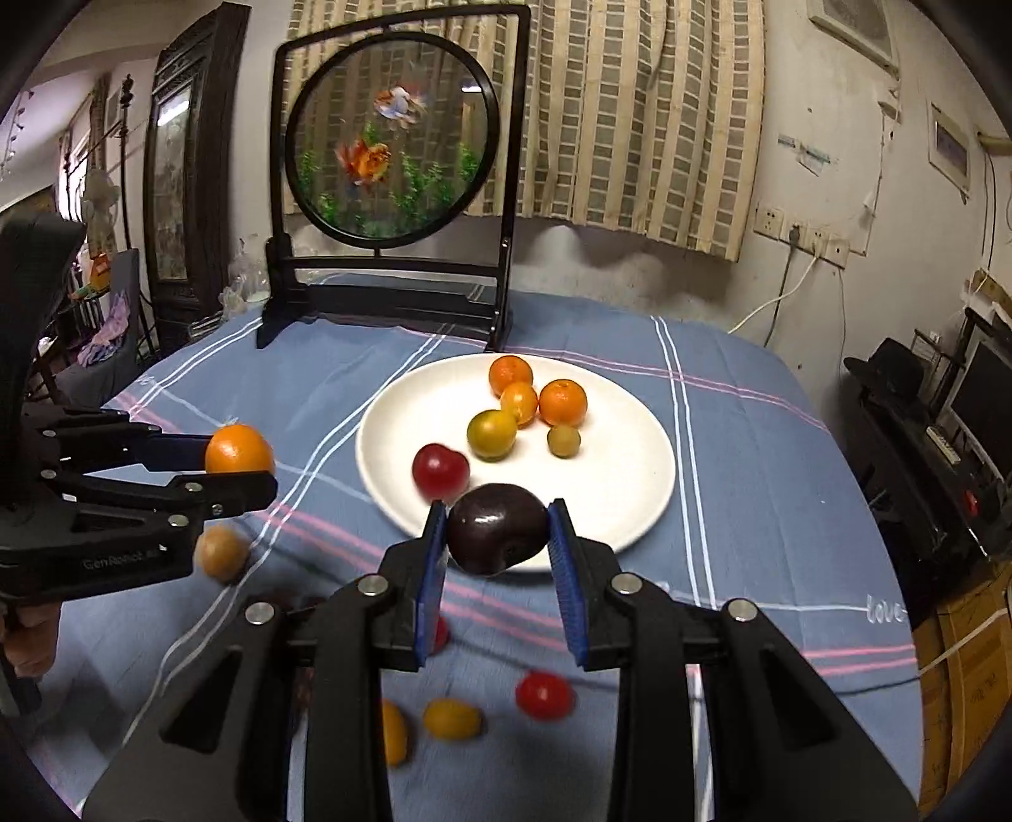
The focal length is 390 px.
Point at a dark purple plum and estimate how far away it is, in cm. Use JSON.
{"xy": [498, 528], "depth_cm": 10.6}
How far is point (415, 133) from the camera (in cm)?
36.5
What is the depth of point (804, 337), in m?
0.90
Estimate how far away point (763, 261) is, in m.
0.85
